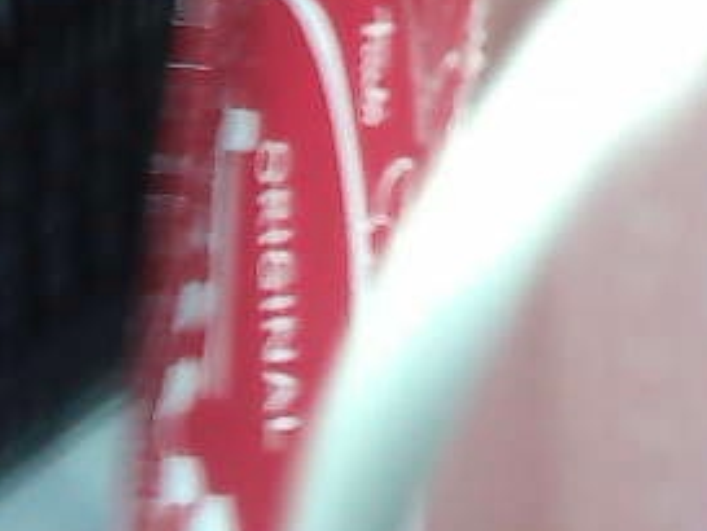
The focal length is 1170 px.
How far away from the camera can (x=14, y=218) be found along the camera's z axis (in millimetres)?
431

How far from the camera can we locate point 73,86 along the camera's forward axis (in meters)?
0.444

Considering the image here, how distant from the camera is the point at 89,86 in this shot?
0.443 m

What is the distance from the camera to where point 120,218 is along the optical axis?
16.80 inches

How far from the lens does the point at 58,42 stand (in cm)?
45.0
